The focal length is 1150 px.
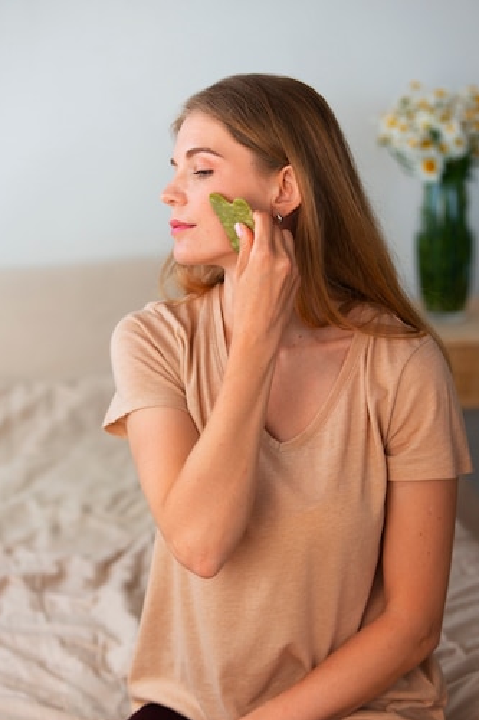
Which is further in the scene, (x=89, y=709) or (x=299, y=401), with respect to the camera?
(x=89, y=709)

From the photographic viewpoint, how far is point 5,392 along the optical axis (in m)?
2.88

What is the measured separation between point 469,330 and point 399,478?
173 centimetres

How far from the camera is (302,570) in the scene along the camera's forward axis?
1.36 metres

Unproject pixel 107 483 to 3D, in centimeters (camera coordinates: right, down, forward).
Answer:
(-30, 28, 262)

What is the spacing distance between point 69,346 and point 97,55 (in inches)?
31.9

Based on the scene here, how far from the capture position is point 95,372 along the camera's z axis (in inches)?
119

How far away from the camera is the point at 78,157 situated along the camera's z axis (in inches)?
126

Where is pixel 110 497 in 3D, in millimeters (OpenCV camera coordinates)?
(-287, 305, 2546)

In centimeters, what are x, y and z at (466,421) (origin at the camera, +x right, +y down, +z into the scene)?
(71, 19, 355)

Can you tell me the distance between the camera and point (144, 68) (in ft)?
10.4

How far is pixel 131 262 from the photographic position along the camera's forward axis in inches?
124

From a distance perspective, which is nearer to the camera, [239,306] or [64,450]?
[239,306]

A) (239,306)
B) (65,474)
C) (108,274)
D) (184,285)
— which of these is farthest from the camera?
(108,274)

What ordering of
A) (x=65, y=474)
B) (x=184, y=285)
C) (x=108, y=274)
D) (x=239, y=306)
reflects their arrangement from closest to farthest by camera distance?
(x=239, y=306)
(x=184, y=285)
(x=65, y=474)
(x=108, y=274)

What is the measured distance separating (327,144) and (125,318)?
348mm

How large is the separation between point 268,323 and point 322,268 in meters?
0.17

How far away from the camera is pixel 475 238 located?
3.39 metres

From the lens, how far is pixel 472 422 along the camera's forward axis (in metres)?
3.57

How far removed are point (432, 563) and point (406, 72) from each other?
219 centimetres

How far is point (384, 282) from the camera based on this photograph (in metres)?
1.51

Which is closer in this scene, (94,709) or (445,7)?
(94,709)

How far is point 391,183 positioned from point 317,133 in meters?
1.96
